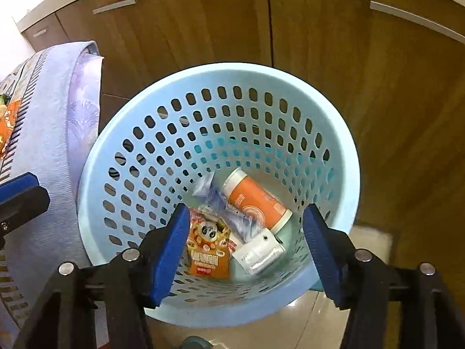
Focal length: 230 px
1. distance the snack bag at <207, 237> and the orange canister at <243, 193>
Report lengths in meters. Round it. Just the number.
0.09
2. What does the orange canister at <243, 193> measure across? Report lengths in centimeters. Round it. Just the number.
5
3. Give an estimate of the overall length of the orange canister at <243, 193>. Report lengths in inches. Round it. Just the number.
5
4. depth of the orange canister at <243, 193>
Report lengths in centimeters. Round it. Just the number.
36
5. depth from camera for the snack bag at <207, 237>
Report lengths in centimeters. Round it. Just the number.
32
